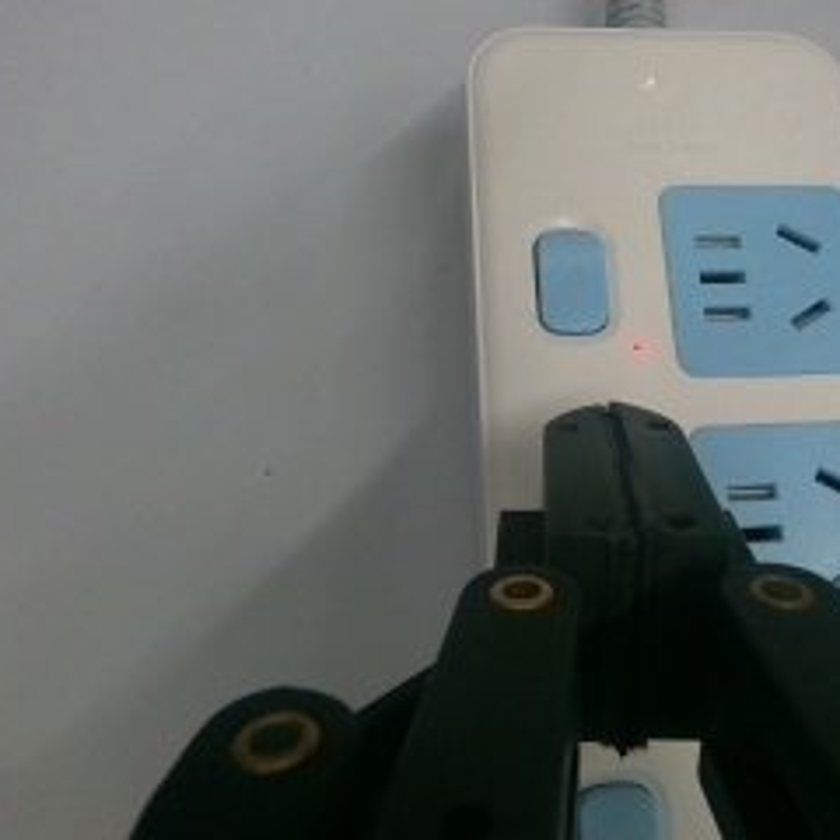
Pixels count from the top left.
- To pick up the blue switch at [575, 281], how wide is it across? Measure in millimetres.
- Approximately 12 millimetres
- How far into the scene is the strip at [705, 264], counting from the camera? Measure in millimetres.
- Approximately 128 millimetres
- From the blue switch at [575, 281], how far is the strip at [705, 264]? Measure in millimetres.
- Approximately 22 millimetres
